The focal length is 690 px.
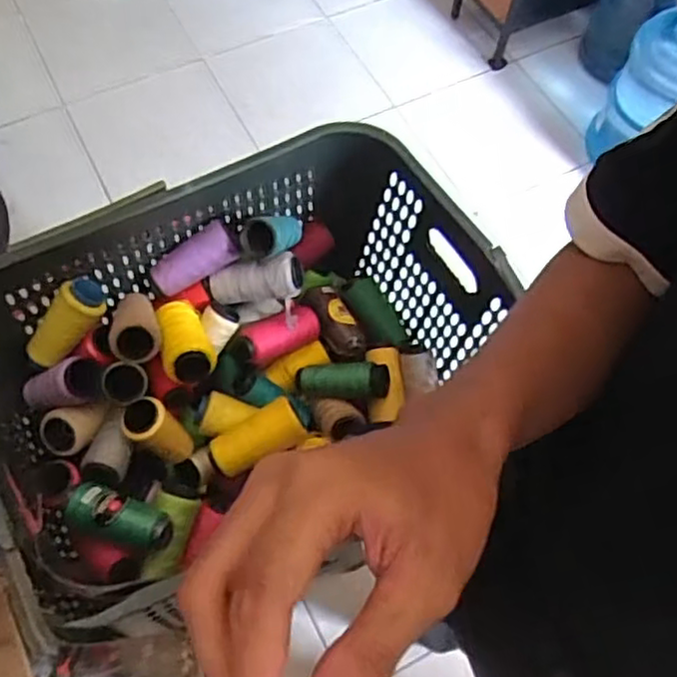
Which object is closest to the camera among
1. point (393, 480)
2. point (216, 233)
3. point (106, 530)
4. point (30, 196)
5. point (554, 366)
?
point (393, 480)

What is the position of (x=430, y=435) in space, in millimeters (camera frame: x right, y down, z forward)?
(35, 37, 260)

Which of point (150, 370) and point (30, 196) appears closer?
point (150, 370)

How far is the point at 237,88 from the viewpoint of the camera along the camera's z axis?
1.825 m

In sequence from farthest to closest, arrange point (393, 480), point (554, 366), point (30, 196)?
point (30, 196), point (554, 366), point (393, 480)

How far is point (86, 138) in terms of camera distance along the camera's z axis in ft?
5.656

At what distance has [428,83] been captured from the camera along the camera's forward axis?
1.912 m

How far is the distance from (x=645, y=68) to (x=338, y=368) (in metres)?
1.174

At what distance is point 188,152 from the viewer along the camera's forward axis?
5.758 feet

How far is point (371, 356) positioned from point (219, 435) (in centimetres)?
22.0

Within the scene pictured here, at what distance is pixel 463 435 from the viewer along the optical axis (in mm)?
263

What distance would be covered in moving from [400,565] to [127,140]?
67.87 inches

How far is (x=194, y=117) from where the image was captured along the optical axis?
5.918ft

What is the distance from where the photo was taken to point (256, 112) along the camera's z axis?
1813mm

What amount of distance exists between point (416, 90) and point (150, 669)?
5.088 ft

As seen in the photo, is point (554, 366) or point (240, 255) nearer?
point (554, 366)

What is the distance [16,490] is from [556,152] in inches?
63.00

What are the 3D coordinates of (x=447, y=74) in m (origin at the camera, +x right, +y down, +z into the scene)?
(0.309, -0.748, 1.933)

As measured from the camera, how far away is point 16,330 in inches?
29.76

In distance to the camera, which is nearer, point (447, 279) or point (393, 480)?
point (393, 480)

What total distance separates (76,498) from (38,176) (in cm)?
117.6

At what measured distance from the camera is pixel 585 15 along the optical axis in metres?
1.896

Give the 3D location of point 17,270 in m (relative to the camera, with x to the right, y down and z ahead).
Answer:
(-0.336, -0.072, 0.712)
